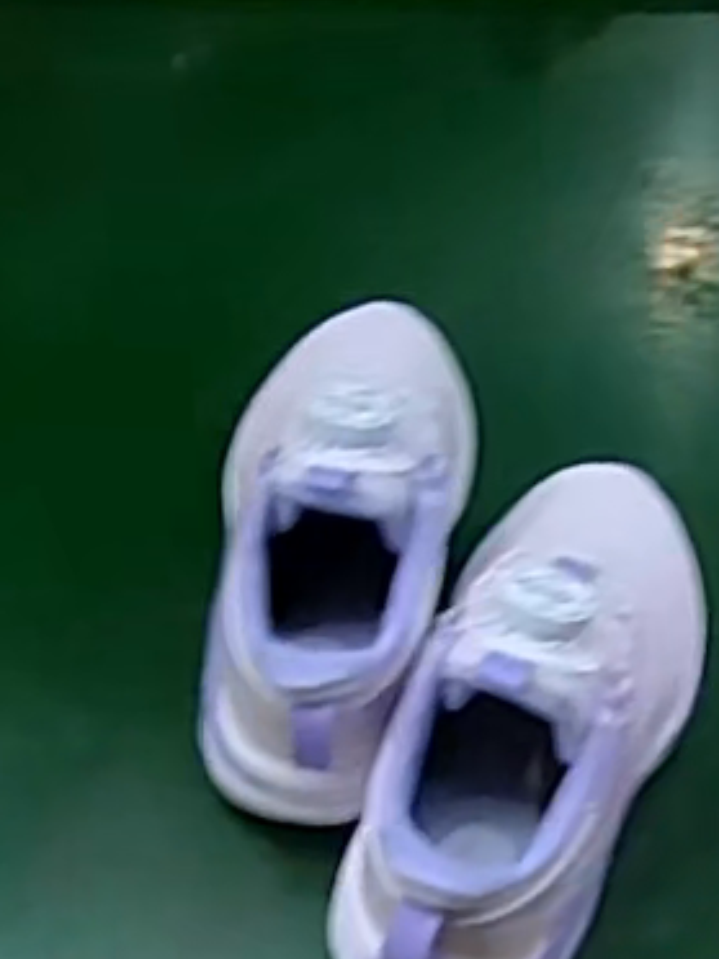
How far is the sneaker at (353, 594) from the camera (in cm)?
51.5
